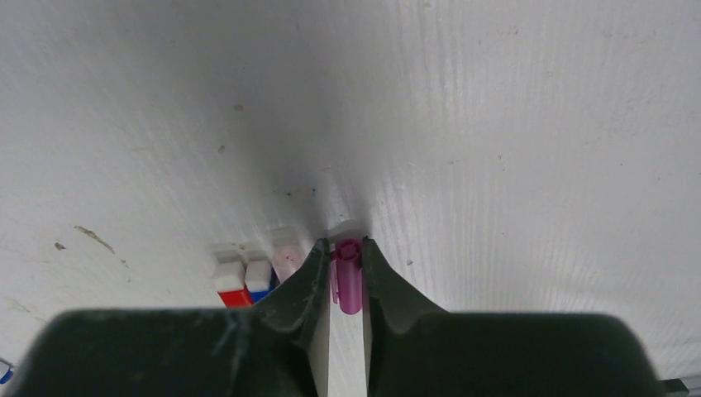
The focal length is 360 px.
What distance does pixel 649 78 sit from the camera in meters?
0.114

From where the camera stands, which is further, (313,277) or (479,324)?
(313,277)

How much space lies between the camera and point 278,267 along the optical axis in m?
0.159

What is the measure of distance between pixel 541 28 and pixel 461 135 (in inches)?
1.50

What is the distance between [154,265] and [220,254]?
0.030 meters

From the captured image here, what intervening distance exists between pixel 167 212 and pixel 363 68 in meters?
0.092

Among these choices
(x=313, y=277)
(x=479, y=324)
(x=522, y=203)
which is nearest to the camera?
(x=479, y=324)

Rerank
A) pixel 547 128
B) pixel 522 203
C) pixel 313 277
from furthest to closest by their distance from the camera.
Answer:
pixel 522 203 → pixel 547 128 → pixel 313 277

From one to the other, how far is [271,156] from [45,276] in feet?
0.396

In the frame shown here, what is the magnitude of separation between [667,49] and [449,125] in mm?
68

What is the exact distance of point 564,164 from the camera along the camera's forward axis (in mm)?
134

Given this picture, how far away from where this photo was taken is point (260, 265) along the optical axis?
0.155 metres

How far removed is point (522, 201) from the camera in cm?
14.5

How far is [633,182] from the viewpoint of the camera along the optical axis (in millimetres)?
142

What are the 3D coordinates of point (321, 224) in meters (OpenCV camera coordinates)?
(-0.012, 0.009, 0.146)

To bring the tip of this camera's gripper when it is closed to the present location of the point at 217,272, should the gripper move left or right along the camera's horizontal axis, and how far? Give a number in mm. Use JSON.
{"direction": "left", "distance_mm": 55}

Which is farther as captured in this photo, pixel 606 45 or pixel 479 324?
pixel 606 45

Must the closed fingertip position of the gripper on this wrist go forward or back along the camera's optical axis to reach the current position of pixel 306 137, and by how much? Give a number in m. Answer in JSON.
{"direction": "back", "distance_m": 0.029}

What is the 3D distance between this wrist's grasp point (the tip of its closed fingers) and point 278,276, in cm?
3.7

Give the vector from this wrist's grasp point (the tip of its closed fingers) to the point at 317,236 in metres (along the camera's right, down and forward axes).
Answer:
(-0.013, -0.003, 0.001)

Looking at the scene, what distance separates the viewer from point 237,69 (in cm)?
10.5

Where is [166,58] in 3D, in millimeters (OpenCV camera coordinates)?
(-53, -41, 102)

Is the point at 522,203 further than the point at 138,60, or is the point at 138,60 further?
the point at 522,203

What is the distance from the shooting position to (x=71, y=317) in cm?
3.5

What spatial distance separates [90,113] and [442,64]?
11.0 centimetres

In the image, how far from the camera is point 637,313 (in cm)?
20.5

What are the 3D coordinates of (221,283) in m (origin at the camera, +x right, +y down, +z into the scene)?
(-0.055, 0.034, 0.150)
